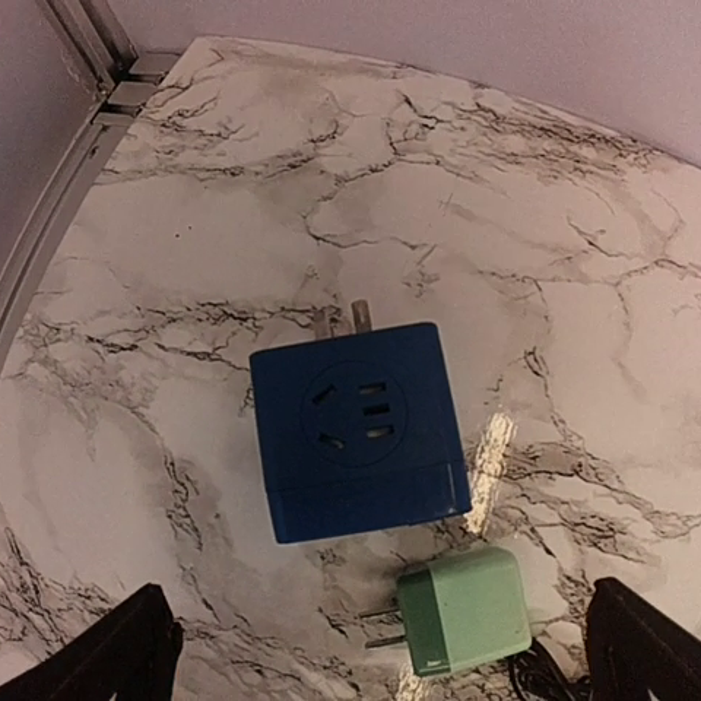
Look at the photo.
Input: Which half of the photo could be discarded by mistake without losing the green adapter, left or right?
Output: Left
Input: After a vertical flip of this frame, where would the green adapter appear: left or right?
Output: Right
